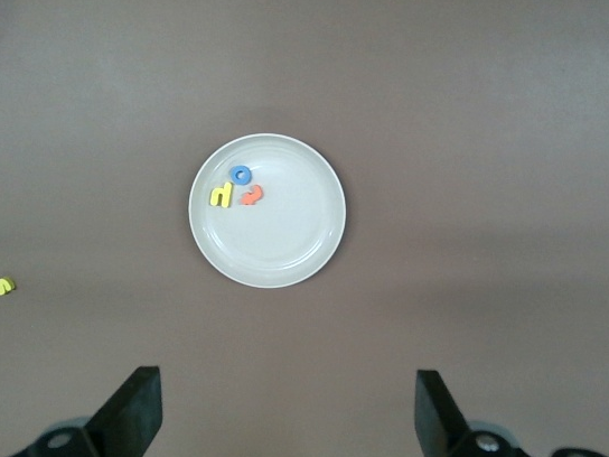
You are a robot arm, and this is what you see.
Work out how far point column 423, row 341 is from the camera's viewpoint.
603 millimetres
Quick sanity check: point column 599, row 238 more than 450 millimetres out from the camera?
yes
What distance separates point column 49, row 315 from point column 599, row 238?
762 millimetres
What's the distance to point column 185, row 259 from the camera position?
593 millimetres
Point column 552, row 124 and point column 423, row 341: distance?
335 millimetres
Guess how far point column 34, row 221 is from the lens.
588 millimetres
